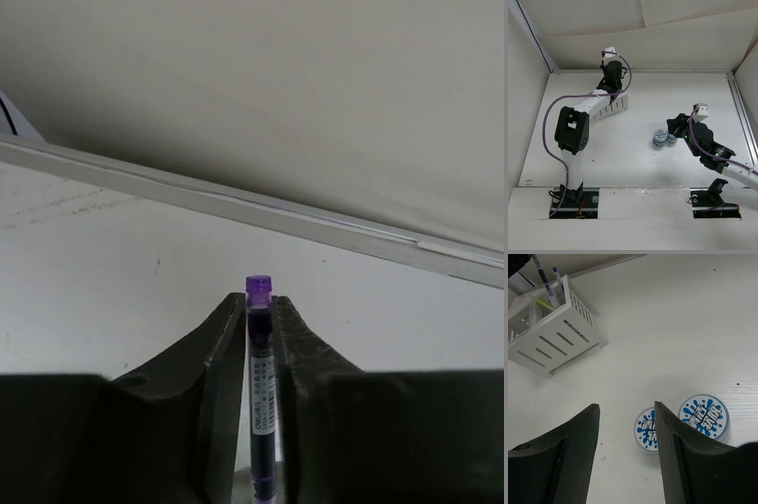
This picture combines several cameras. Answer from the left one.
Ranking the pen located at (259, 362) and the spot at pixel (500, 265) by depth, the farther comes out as the spot at pixel (500, 265).
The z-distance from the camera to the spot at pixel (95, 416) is 3.6 centimeters.
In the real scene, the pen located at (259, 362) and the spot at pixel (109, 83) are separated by 34.2 centimeters, point to point.
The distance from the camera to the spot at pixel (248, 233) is 38.8 centimeters.
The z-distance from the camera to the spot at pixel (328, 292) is 35.8 centimeters.
